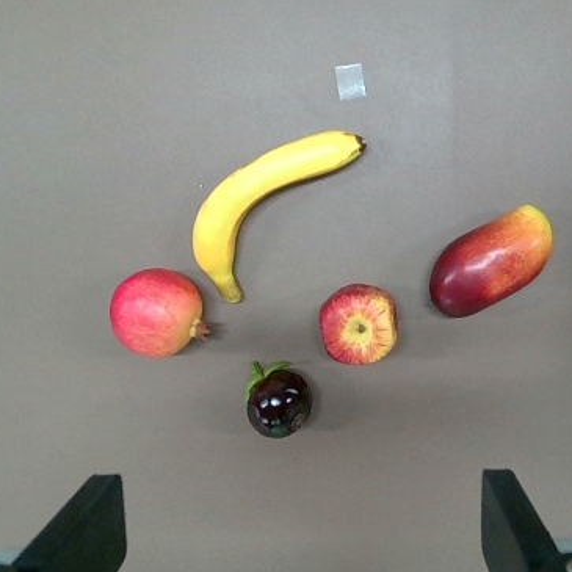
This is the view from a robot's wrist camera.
> The dark purple round fruit @ (x=279, y=397) — how far ahead of the fingertips along the approach axis? Use centimetres. Number only.
35.8
> What's the approach distance from the fingertips to the banana? Use centimetres. Number only.
37.1
> Is the oblong red-yellow mango-like fruit @ (x=502, y=256) on the gripper's right or left side?
right
> sideways offset the small red-and-yellow apple @ (x=359, y=326) vs gripper
Use centimetres. Number only. Count right as positive.
+2.2
> What is the projected distance from the fingertips to the oblong red-yellow mango-like fruit @ (x=502, y=256) along the approach direction? Use centimetres. Number only.
34.3
> How far ahead of the fingertips is the small red-and-yellow apple @ (x=359, y=326), measured along the gripper's pointing direction? Use centimetres. Number only.
34.2
> Vertically, in the tool's frame, how far is it from the tool tip's line to the oblong red-yellow mango-like fruit @ (x=502, y=256)? Use centimetres. Number only. Count up as positive.
+3.2
